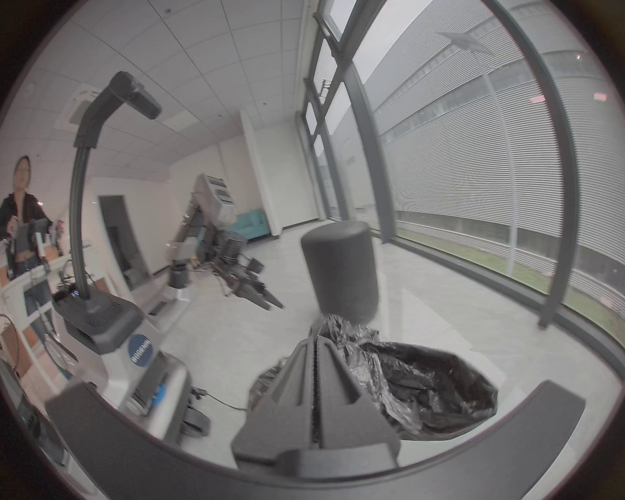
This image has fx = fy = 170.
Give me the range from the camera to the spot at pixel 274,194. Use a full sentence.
The distance between the lens and the spot at pixel 274,194 is 162.0 inches.
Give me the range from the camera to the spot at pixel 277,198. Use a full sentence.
The distance between the lens and the spot at pixel 277,198 is 163.4 inches.
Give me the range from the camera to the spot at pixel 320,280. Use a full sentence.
The distance between the lens and the spot at pixel 320,280 is 27.5 inches.
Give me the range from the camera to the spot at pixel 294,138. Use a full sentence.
The distance between the lens and the spot at pixel 294,138 is 153.5 inches.
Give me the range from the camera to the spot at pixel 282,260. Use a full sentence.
The distance between the lens and the spot at pixel 282,260 is 79.1 inches.
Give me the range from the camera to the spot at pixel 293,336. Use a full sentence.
The distance between the lens and the spot at pixel 293,336 is 31.0 inches.
